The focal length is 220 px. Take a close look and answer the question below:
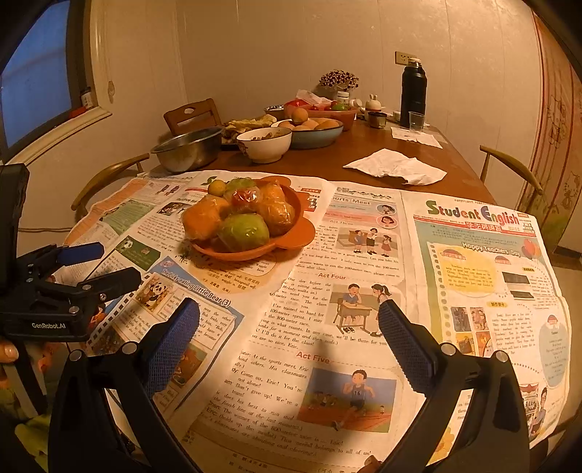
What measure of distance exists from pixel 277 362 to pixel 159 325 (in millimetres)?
91

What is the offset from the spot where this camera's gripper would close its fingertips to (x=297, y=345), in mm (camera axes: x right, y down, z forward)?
(6, 41, 21)

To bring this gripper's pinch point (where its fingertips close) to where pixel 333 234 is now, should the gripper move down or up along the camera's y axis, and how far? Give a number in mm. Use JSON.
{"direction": "up", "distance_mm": 43}

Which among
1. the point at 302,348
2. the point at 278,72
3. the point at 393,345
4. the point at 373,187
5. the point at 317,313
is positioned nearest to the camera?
the point at 393,345

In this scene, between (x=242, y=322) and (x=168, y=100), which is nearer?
(x=242, y=322)

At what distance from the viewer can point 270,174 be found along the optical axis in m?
0.354

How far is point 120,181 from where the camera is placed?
0.891 meters

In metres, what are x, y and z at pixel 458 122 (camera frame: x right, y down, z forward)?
(0.940, -0.653, 0.835)

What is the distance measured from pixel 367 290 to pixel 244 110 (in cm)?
135.3

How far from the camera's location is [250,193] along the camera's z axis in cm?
22.2

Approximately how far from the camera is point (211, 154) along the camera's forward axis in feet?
1.486

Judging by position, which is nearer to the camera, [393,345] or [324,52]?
[393,345]

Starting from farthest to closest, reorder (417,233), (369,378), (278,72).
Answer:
(278,72) > (417,233) > (369,378)

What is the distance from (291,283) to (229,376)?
0.317ft

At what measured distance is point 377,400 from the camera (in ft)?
0.363

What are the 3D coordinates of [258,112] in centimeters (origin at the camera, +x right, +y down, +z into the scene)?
(-18.0, -76.7, 118.2)

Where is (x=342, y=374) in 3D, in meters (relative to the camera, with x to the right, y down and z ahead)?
(0.037, 0.091, 0.129)

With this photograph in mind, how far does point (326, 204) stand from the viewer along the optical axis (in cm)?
28.9

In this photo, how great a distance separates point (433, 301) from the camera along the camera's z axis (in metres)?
0.162

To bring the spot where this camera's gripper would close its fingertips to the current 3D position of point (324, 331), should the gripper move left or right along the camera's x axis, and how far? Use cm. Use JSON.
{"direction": "right", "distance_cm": 2.6}

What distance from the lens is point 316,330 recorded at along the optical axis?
159mm

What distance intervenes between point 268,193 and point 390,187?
0.653ft

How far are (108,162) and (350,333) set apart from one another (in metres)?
1.247

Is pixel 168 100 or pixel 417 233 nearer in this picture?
pixel 417 233

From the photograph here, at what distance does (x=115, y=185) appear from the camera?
864 millimetres

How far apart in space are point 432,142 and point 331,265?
0.633m

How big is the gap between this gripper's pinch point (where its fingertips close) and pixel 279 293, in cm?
6.1
